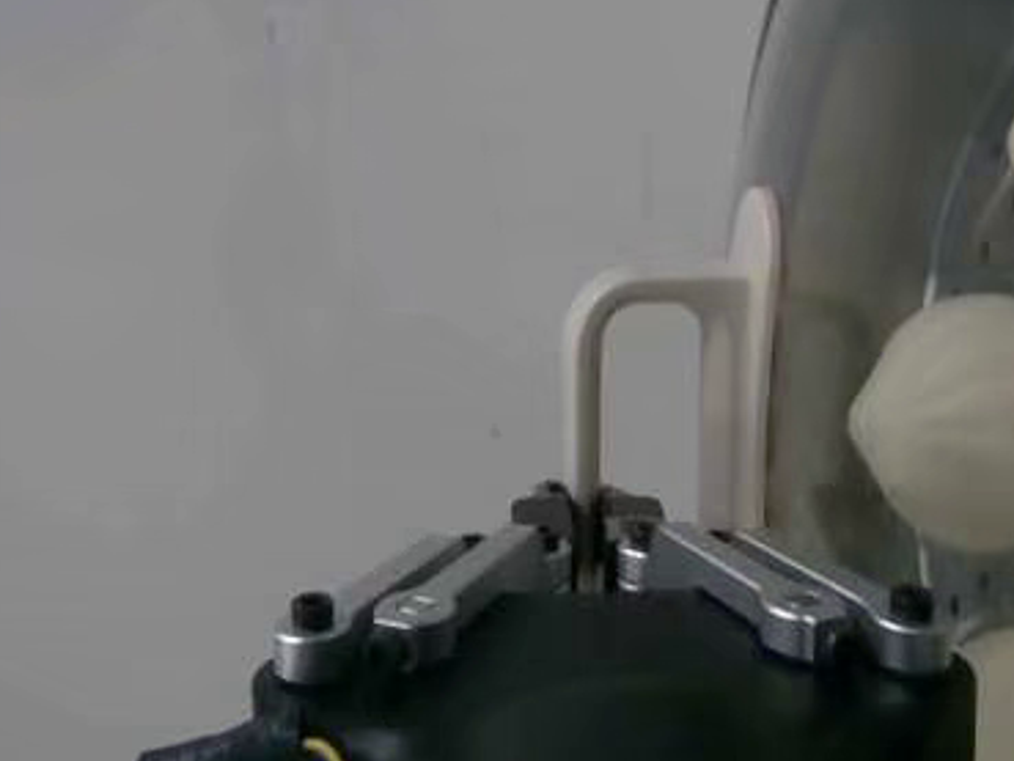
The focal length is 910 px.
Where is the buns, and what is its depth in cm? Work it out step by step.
Position in the image: (968, 421)
Opposite edges: (967, 295), (967, 553)
Apparent span = 553 − 295 = 258 px
Physical span ≈ 7.6 cm
Distance = focal length × physical span / apparent span = 910 × 7.6 / 258 = 26.8 cm
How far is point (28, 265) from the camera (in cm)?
51.5
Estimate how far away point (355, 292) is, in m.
0.52
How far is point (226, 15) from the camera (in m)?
0.50
